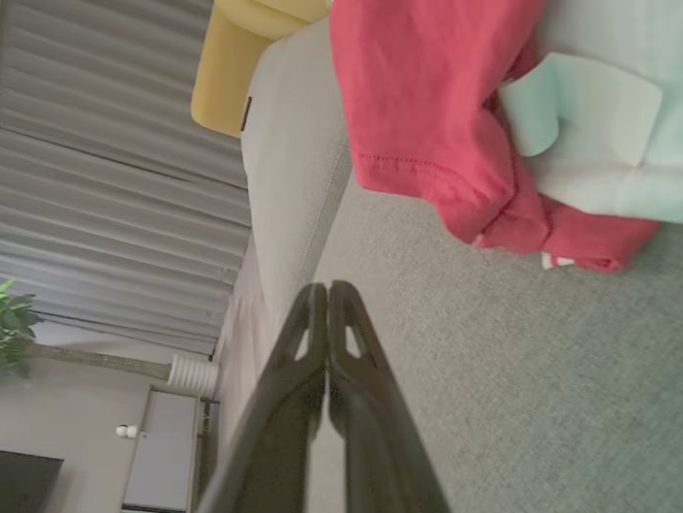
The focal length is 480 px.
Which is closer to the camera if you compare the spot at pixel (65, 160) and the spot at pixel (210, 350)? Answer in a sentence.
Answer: Of the spot at pixel (210, 350) and the spot at pixel (65, 160), the one nearer the lens is the spot at pixel (65, 160).
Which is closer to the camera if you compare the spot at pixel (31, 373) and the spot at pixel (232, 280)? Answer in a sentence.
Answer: Of the spot at pixel (232, 280) and the spot at pixel (31, 373), the one nearer the lens is the spot at pixel (31, 373).
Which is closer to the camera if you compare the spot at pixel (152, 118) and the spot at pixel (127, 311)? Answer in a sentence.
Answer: Of the spot at pixel (127, 311) and the spot at pixel (152, 118), the one nearer the lens is the spot at pixel (152, 118).
